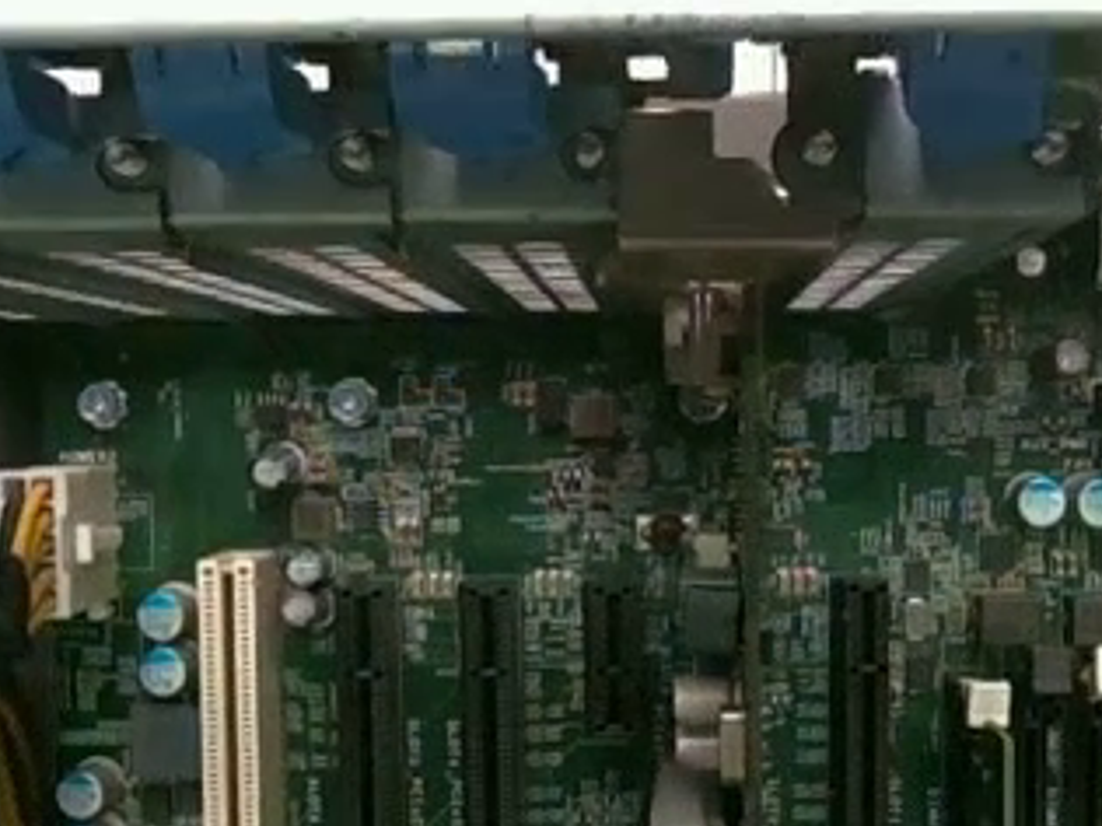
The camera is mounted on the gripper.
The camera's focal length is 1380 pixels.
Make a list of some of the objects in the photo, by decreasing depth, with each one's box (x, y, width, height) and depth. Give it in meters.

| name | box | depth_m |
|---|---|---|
| cylindrical capacitor | [56, 756, 70, 66] | 0.228 |
| cylindrical capacitor | [1011, 472, 56, 60] | 0.227 |
| cylindrical capacitor | [136, 644, 56, 56] | 0.226 |
| cylindrical capacitor | [136, 581, 63, 63] | 0.226 |
| cylindrical capacitor | [252, 441, 56, 49] | 0.226 |
| blue plastic clip | [899, 32, 151, 132] | 0.113 |
| blue plastic clip | [388, 42, 165, 119] | 0.112 |
| blue plastic clip | [133, 42, 175, 126] | 0.110 |

